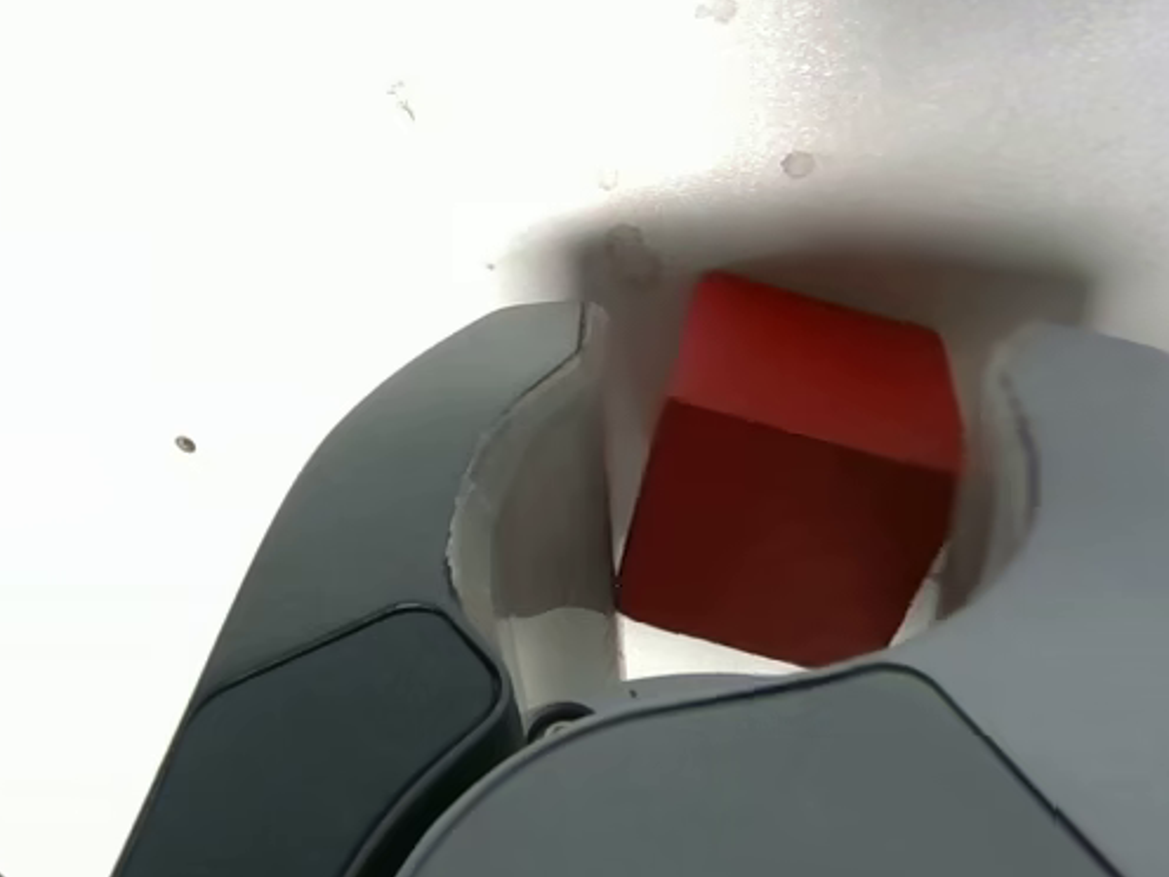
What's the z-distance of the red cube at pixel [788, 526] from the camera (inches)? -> Approximately 4.6 in.
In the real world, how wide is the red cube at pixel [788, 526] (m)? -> Approximately 0.037 m.
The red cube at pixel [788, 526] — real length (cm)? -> Approximately 5.3 cm.
